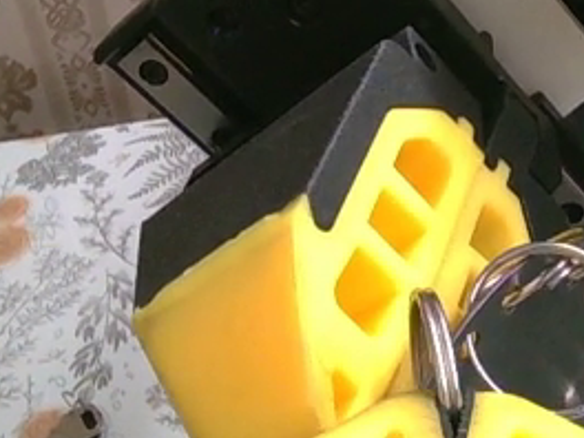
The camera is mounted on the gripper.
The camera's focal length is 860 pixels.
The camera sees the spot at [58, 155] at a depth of 730 millimetres.
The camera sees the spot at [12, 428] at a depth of 526 millimetres.
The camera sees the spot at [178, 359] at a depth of 123 millimetres.
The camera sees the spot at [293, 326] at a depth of 111 millimetres.
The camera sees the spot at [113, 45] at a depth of 176 millimetres.
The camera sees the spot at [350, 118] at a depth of 123 millimetres.
